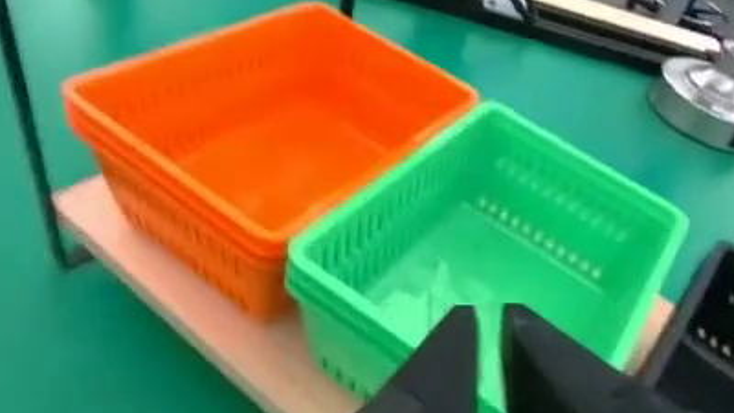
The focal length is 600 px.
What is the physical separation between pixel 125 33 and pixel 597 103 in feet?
1.346

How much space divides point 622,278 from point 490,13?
0.427 metres

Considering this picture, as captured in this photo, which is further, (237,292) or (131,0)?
(131,0)

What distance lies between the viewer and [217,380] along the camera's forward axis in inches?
11.11

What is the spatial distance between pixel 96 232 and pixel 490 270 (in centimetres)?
18.1

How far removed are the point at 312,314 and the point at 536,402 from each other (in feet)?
0.445

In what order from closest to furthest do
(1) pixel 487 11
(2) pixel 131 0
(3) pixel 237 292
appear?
(3) pixel 237 292
(2) pixel 131 0
(1) pixel 487 11

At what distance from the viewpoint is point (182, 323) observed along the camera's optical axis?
0.255 m

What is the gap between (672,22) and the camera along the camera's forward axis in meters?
2.430

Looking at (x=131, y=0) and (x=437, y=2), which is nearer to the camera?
(x=131, y=0)

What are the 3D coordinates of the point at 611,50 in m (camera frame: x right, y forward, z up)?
(0.264, 0.625, 0.168)

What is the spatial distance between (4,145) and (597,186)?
331 millimetres

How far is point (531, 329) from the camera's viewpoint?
90 millimetres

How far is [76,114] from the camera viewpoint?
0.234 metres

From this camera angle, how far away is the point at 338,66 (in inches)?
12.87

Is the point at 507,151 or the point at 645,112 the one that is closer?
the point at 507,151

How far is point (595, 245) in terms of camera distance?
280 mm

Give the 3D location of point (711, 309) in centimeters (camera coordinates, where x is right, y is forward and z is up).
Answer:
(15.9, 26.0, -4.7)

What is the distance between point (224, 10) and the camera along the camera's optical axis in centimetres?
53.8

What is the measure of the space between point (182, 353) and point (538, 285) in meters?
0.173

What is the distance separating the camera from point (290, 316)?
260 millimetres

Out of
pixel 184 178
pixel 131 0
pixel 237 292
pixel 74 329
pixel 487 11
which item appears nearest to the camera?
pixel 184 178

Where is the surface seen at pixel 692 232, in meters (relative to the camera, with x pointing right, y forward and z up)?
(0.251, 0.437, -0.020)
